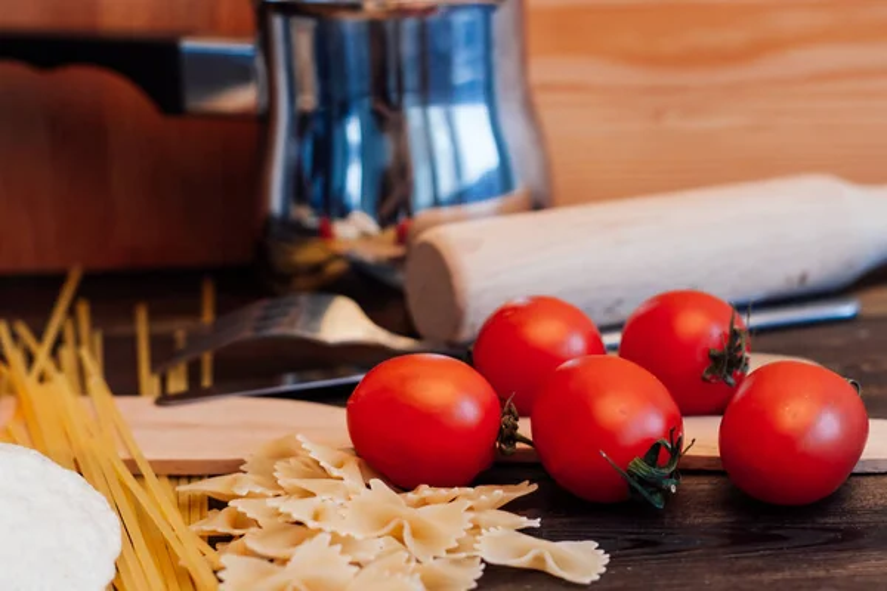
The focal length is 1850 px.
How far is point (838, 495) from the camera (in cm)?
47.5
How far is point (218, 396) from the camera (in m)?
0.542
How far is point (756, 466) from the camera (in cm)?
46.2
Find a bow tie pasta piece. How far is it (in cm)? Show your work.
Pixel: (544, 554)
Opposite edges: (478, 542), (605, 566)
Size in pixels = √((605 - 478)² + (566 - 542)²) = 129 px
Physical size ≈ 3.1 cm
Depth = focal length · physical size / size in pixels = 1850 · 3.1 / 129 = 44.5 cm
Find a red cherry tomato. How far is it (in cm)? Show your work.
Pixel: (606, 429)
Opposite edges: (546, 381), (676, 483)
Size in pixels = √((676 - 546)² + (483 - 381)²) = 165 px
Physical size ≈ 4.2 cm
Depth = focal length · physical size / size in pixels = 1850 · 4.2 / 165 = 47.1 cm
